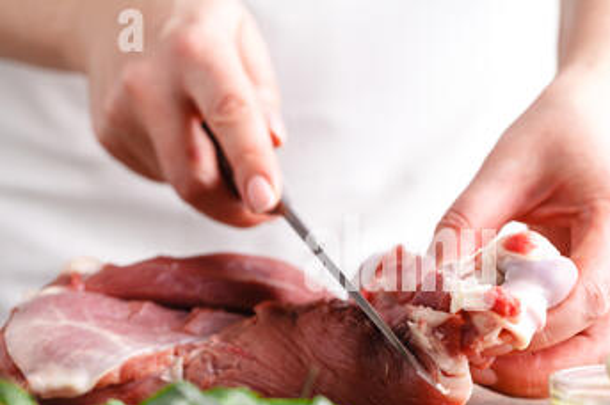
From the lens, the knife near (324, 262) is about 0.752 m away.
